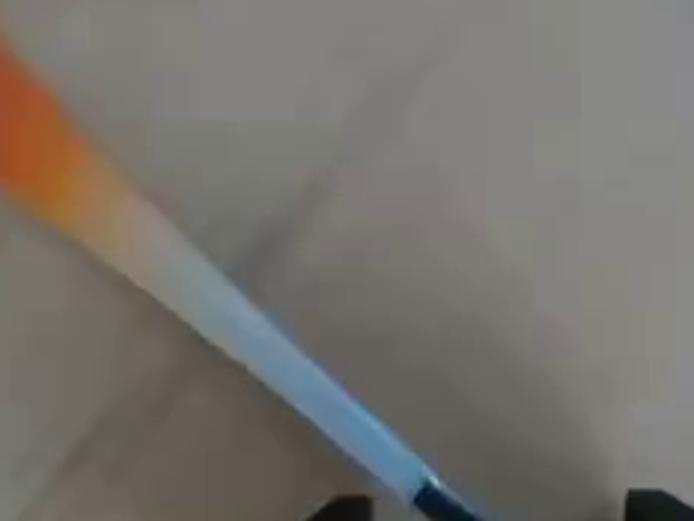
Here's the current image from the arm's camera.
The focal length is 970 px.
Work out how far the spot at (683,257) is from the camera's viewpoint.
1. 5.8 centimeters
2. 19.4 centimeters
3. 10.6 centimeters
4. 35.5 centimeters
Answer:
3.
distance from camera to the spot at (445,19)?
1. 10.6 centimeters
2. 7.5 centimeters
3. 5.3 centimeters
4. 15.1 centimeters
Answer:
1.
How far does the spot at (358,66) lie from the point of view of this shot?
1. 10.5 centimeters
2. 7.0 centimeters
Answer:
1.
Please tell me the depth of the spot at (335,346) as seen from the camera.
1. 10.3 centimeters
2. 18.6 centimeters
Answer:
1.
